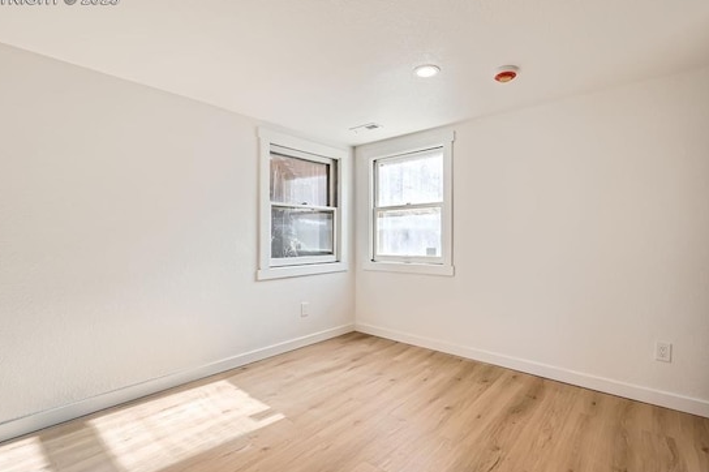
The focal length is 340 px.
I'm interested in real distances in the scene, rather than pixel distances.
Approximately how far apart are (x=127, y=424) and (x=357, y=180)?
3.02m

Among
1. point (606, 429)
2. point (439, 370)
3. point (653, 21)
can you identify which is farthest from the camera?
point (439, 370)

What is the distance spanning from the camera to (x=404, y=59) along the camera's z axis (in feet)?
6.75

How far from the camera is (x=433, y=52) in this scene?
197 cm

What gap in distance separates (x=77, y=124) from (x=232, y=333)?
185 cm

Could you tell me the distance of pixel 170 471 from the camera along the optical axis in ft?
5.66

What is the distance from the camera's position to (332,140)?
12.5 ft

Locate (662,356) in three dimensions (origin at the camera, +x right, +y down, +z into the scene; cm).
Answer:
(207, 81, 215)

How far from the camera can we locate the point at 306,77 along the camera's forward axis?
2.34 metres

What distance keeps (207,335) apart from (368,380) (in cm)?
135

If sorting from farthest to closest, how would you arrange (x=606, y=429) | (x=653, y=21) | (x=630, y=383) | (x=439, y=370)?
(x=439, y=370), (x=630, y=383), (x=606, y=429), (x=653, y=21)

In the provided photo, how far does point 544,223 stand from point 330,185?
2320mm

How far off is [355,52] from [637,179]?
6.86 ft

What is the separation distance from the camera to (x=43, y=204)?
2.16 metres

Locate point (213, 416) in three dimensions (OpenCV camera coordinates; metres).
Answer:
(-0.89, 1.14, 2.23)

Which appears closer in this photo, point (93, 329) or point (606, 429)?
point (606, 429)

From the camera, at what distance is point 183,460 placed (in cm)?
180

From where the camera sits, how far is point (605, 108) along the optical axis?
2.38m

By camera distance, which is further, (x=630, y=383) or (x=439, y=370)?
(x=439, y=370)

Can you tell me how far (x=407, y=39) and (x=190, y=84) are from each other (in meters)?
1.58

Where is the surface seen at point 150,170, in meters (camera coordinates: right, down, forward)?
(-1.46, -0.48, 2.58)

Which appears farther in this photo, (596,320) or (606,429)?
(596,320)

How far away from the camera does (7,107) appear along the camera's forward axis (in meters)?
2.06
